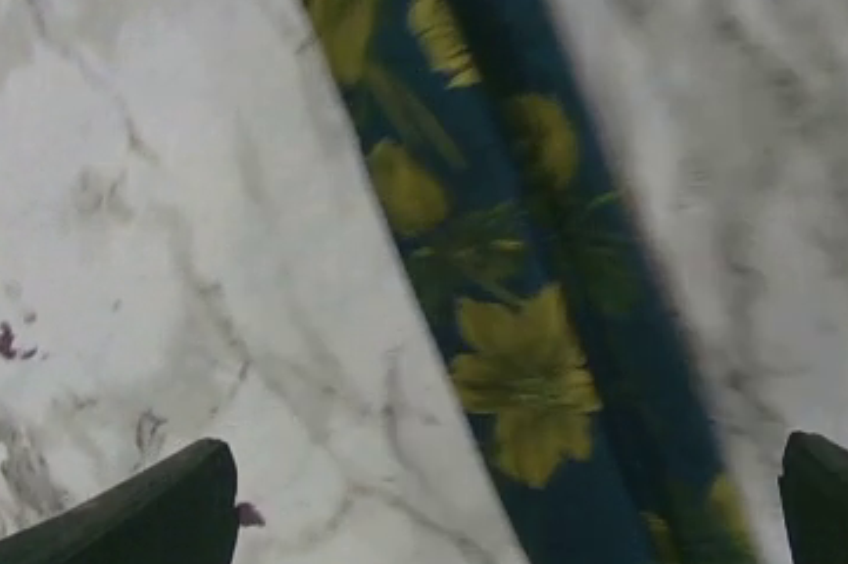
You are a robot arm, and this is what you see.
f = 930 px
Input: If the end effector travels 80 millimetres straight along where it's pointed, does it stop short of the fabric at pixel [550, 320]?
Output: No.
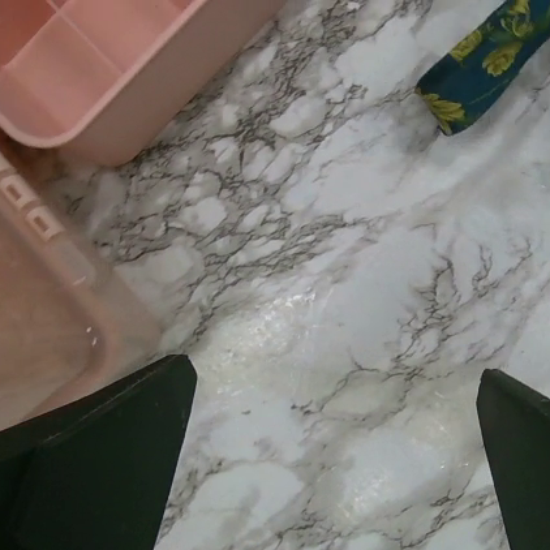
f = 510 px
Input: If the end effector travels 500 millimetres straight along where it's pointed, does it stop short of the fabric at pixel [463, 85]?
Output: No.
